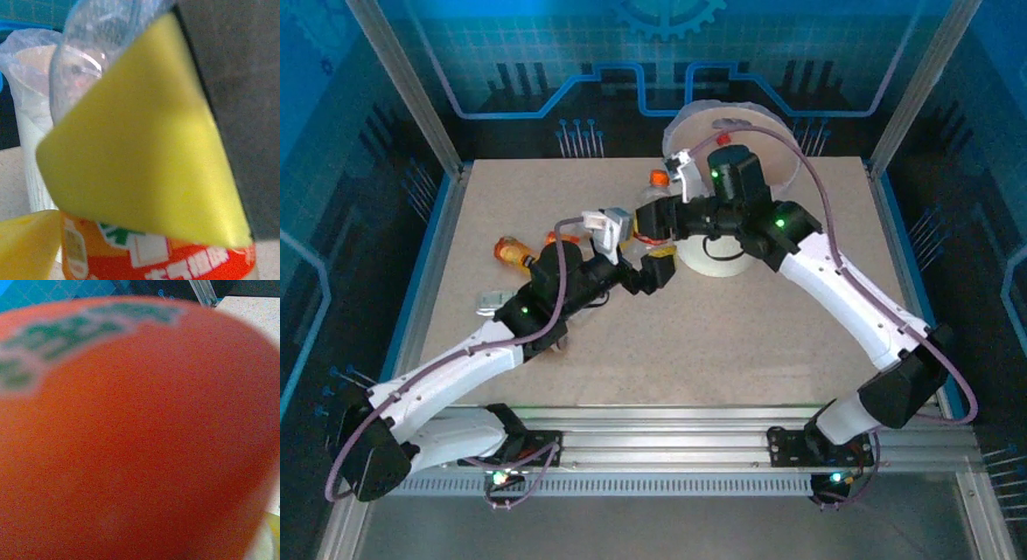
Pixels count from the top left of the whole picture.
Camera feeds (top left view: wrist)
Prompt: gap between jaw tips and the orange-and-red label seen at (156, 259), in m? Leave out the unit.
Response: 0.038

